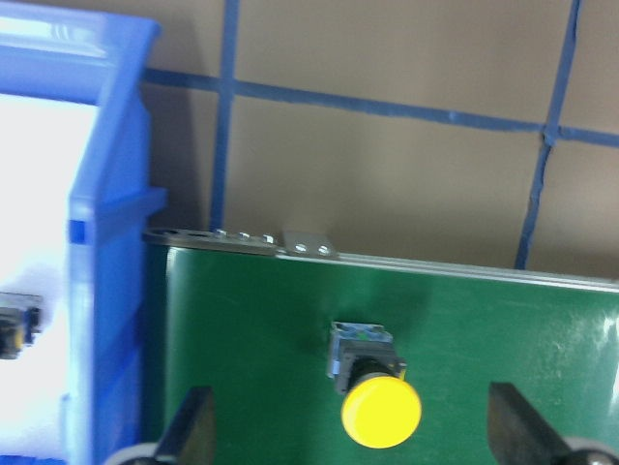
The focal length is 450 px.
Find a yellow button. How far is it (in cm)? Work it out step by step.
Location: (381, 409)
Edges: (341, 412), (421, 412)
Apparent span = 421 - 341 = 80 px
True span ~ 4.2 cm
Distance = focal length * true span / apparent span = 450 * 4.2 / 80 = 23.6 cm
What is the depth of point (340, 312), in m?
0.28
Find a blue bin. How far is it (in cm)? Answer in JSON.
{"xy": [82, 57], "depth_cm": 24.4}
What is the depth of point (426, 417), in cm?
30.1
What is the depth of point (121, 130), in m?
0.22
